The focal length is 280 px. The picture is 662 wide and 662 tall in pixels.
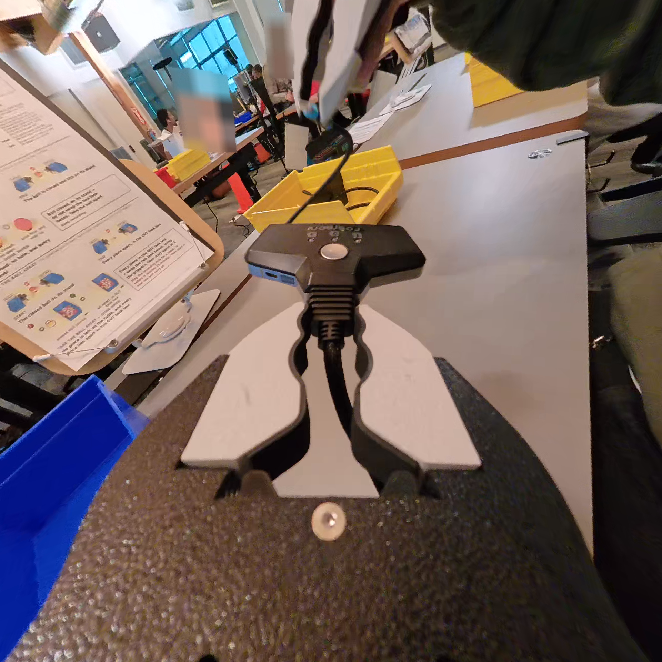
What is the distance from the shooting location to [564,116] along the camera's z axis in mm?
550

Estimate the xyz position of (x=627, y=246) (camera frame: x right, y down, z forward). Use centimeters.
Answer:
(48.0, -13.6, 44.9)

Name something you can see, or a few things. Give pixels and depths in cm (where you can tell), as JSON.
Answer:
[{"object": "yellow bin", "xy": [329, 194]}, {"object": "blue bin", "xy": [53, 465], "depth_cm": 37.5}, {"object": "instruction board", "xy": [81, 231], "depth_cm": 43.9}, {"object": "black HDMI switch", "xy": [334, 251], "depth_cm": 15.0}, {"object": "table", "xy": [482, 251], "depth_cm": 40.5}]

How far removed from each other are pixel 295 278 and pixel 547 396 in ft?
0.827

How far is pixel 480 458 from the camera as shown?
6.3cm

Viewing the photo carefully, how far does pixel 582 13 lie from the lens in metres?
0.233

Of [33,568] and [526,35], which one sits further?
[33,568]

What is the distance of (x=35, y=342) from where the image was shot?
1.289 feet

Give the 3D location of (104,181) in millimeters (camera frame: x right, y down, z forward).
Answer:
(-381, -252, 467)

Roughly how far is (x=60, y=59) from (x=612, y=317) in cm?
824.6

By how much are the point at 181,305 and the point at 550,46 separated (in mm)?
726

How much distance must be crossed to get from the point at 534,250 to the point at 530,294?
8.6cm

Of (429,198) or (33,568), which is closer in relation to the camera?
(33,568)

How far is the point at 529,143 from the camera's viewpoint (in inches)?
21.94

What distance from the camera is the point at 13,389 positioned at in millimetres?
627

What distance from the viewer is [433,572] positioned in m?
0.043

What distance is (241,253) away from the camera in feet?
2.512

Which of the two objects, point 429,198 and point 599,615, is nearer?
point 599,615
